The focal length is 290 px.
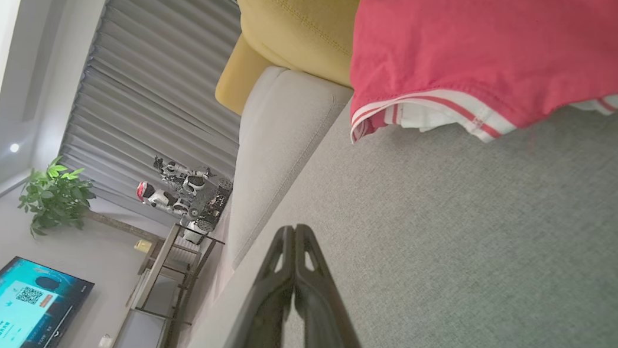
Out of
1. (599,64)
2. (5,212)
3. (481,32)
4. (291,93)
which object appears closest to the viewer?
(599,64)

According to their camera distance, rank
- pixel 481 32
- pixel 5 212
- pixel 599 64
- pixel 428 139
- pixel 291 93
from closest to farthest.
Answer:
pixel 599 64 < pixel 481 32 < pixel 428 139 < pixel 291 93 < pixel 5 212

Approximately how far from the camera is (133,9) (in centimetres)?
331.4

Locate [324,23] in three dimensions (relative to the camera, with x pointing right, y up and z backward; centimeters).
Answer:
(2.6, 26.2, -54.9)

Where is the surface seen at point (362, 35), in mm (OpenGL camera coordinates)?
(43, 113, -258)

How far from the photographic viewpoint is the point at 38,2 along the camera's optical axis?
106.11 inches

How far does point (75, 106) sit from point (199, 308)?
302.0cm

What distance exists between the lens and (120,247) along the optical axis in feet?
10.397

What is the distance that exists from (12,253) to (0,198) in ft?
2.707

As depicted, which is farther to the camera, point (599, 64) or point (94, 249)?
point (94, 249)

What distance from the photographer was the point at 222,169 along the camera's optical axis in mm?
4028

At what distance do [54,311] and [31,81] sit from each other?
96.77 inches

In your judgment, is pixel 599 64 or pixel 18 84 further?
pixel 18 84

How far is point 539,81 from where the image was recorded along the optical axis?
5.80 inches

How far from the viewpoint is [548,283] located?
132 millimetres

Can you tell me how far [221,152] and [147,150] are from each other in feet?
3.150

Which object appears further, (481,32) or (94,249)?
(94,249)

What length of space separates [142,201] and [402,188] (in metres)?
4.115

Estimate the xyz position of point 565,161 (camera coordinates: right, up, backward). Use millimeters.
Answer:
(130, 6, -153)

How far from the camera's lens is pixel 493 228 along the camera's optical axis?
0.164 metres

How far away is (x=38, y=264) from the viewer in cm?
244.9

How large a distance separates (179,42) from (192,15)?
32.5 centimetres

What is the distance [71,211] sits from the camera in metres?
3.032
